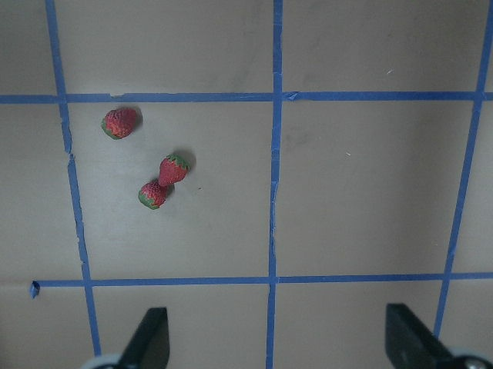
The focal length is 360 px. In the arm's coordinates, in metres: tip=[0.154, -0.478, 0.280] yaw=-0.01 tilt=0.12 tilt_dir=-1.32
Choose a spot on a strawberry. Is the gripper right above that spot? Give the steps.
Strawberry: pixel (119, 122)
Spot straight below the gripper: (252, 182)
Gap right in the picture ≈ -0.143 m
Gap up in the picture ≈ 0.078 m
Picture right, in the arm's axes = (cos(yaw), sin(yaw)) = (cos(-0.01), sin(-0.01)) = (1.000, -0.010)
Picture up, in the arm's axes = (-sin(yaw), cos(yaw)) = (0.010, 1.000)
Move = gap right × picture right + gap up × picture up = -0.143 × (1.000, -0.010) + 0.078 × (0.010, 1.000) = (-0.142, 0.079) m
New position = tip + move = (0.154, -0.478) + (-0.142, 0.079) = (0.012, -0.399) m
Length of the move = √((-0.142)² + 0.079²) = 0.162 m
Lined up (within 0.02 m)? 0.162 ≥ 0.02, so no
